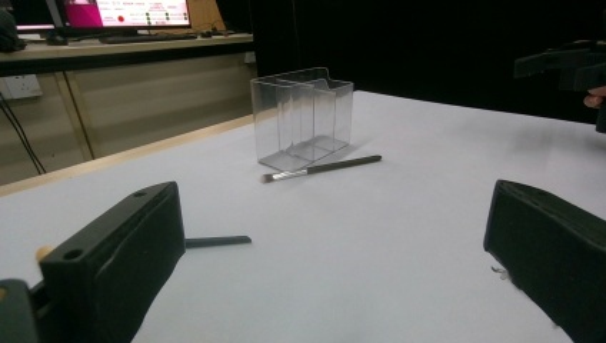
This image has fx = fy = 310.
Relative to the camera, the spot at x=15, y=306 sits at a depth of 5 cm.
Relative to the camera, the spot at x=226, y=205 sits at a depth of 30 cm.
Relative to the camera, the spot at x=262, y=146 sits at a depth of 37 cm.
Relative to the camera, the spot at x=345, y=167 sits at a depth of 37 cm.
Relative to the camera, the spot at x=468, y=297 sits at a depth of 20 cm.
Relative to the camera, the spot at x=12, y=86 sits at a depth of 105 cm.
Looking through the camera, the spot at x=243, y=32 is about 208 cm away.
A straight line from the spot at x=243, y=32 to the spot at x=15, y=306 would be 228 cm long.
